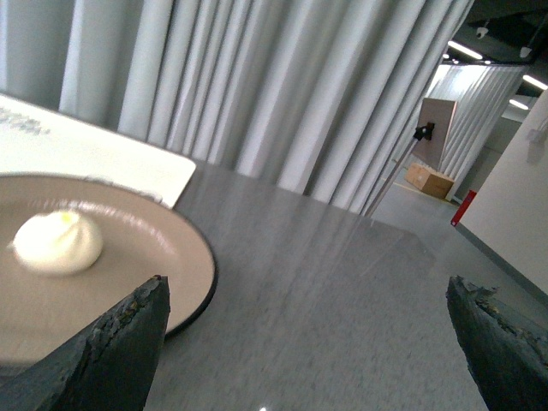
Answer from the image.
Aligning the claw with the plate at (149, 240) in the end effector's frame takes 128 mm to the left and 119 mm down.
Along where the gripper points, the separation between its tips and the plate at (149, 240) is 192 mm.
